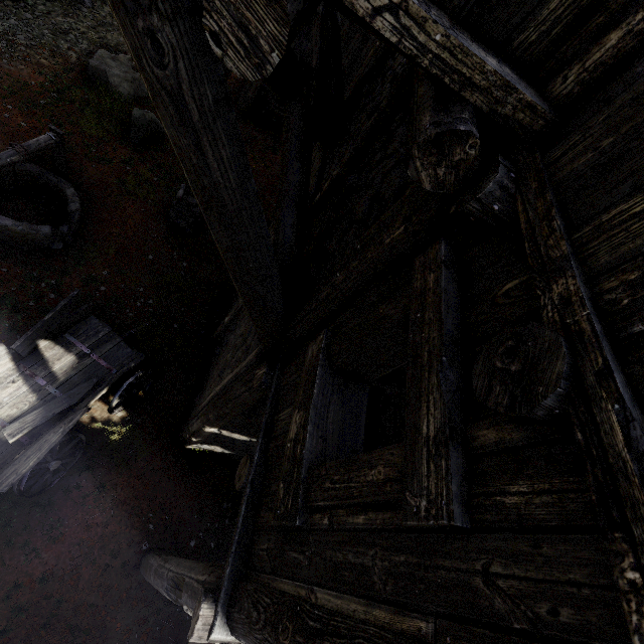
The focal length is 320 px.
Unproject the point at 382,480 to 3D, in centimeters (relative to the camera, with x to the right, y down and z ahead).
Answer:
(28, 74, 150)

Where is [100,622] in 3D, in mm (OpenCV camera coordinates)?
(-3871, 5240, 5617)

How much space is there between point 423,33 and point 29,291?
30.0ft

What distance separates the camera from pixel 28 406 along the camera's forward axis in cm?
578

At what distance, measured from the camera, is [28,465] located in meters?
5.05

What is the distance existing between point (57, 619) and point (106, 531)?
1277 millimetres

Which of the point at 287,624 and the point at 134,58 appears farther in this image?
the point at 287,624

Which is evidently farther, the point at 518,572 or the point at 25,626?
the point at 25,626

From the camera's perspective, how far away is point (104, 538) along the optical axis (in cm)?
609

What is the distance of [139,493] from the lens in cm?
666

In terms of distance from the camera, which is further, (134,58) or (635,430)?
(134,58)

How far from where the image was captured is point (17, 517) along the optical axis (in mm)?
5707

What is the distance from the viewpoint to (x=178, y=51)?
1537 mm

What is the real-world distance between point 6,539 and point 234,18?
8264 millimetres

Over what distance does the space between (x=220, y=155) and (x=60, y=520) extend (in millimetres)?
7451

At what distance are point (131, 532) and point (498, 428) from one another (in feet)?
25.4

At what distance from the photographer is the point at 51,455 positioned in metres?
5.69

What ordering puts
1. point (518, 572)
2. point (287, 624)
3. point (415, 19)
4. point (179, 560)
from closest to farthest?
point (518, 572) → point (415, 19) → point (287, 624) → point (179, 560)

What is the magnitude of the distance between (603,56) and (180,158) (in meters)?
2.13

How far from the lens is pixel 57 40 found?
1003 centimetres

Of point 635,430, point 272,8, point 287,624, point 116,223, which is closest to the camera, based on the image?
point 635,430

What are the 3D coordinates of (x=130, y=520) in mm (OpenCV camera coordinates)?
(-3814, 3954, 6406)

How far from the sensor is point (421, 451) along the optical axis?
1.30 metres
